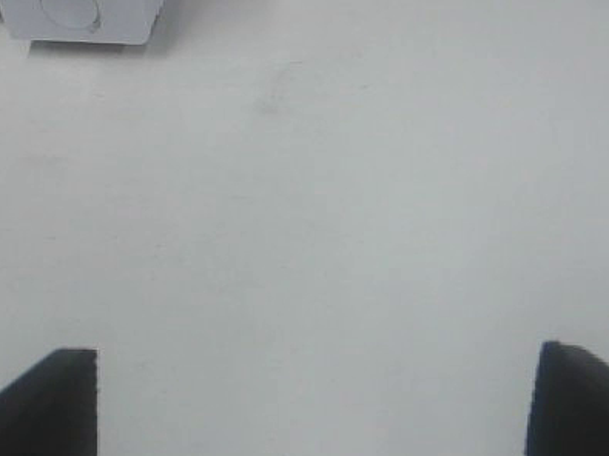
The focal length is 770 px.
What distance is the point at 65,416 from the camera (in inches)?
4.10

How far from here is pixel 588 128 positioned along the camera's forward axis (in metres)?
0.49

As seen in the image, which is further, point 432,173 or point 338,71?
point 338,71

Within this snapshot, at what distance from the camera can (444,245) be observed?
0.43 metres

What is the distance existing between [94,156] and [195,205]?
75mm

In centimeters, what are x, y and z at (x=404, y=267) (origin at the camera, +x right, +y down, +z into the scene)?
(5.5, 2.1, 42.1)

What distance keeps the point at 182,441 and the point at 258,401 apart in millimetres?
39

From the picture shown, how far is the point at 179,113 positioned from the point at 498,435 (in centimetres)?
27.4

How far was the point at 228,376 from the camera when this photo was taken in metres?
0.38

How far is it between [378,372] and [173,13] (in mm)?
315

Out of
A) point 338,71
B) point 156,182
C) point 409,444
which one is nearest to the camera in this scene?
point 409,444

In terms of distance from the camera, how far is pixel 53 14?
1.620ft

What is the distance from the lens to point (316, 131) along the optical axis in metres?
0.48

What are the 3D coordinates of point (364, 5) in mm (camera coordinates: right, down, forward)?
(44, -165, 563)

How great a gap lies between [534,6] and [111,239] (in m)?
0.35

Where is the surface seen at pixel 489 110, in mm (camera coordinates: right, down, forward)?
(120, -77, 497)

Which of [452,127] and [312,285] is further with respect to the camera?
[452,127]

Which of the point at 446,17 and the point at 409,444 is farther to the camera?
the point at 446,17

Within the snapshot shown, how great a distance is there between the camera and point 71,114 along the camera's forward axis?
1.615 ft

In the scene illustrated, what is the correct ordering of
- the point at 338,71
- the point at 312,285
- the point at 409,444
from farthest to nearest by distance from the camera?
1. the point at 338,71
2. the point at 312,285
3. the point at 409,444

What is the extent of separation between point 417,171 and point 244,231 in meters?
0.11

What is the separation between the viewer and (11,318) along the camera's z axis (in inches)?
15.83

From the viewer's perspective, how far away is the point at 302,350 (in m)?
0.39
